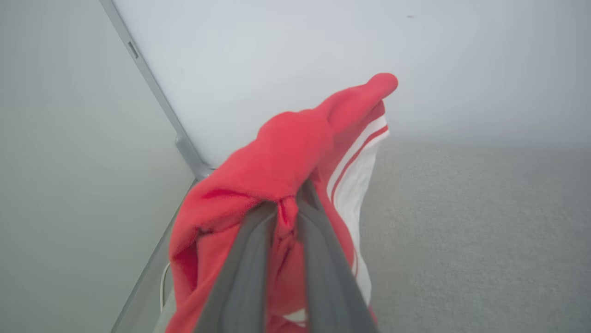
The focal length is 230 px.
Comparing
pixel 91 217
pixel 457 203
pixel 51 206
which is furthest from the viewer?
pixel 91 217

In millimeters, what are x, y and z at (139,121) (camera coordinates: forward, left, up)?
(558, 384, 91)

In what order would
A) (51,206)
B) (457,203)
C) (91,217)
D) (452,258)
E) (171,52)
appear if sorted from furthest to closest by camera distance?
(171,52) → (91,217) → (51,206) → (457,203) → (452,258)

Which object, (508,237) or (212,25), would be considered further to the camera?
(212,25)

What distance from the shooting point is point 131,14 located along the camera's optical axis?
506 millimetres

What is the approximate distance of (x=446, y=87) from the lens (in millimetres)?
451

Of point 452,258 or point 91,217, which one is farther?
point 91,217

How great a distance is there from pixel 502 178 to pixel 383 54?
0.293m

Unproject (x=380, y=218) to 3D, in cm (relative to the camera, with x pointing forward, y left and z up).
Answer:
(29.2, -11.3, -7.8)

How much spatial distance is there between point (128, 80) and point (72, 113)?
0.150m

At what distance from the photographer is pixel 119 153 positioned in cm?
51.0

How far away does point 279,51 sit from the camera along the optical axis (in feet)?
1.600

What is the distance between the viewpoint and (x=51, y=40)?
1.181 feet

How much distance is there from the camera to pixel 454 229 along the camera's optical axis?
0.267 metres

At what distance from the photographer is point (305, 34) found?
0.450m

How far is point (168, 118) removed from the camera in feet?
2.172

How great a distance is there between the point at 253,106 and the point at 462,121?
50.0 centimetres

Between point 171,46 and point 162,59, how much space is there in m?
0.056

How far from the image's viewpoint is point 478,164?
341 millimetres

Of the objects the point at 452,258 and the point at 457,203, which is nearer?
the point at 452,258

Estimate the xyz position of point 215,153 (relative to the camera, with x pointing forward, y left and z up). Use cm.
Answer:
(78.5, 27.0, 1.7)

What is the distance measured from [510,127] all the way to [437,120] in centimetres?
15.4

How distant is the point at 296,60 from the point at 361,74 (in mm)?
143
